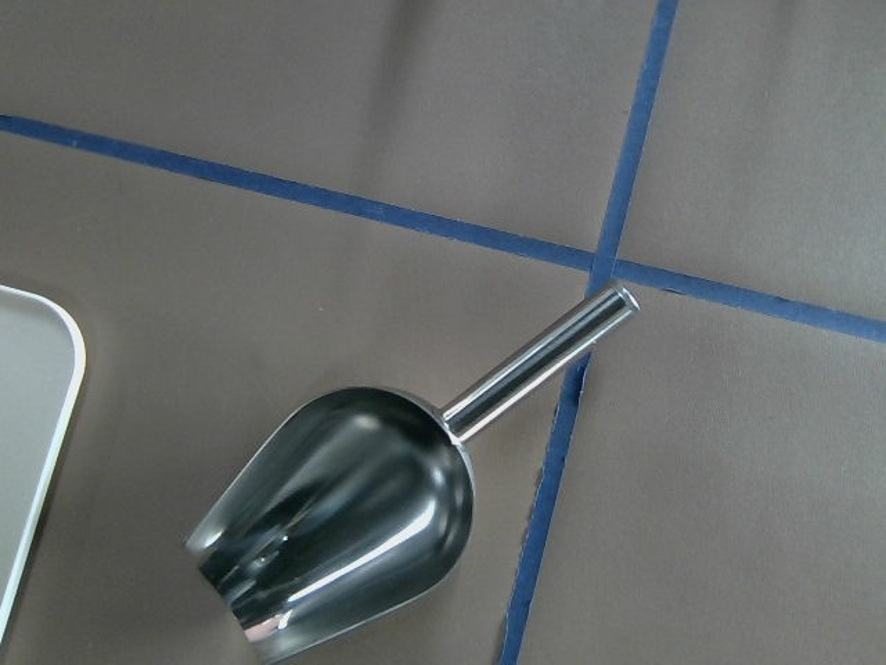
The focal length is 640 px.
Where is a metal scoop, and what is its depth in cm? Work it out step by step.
Pixel: (346, 516)
Edges: (222, 594), (589, 349)
Apparent size = √((589 - 222)² + (594 - 349)²) = 441 px
Real size ≈ 20.5 cm
Depth = focal length · real size / apparent size = 640 · 20.5 / 441 = 29.8 cm
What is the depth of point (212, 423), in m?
0.326
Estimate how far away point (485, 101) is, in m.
0.333
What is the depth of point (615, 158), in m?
0.326
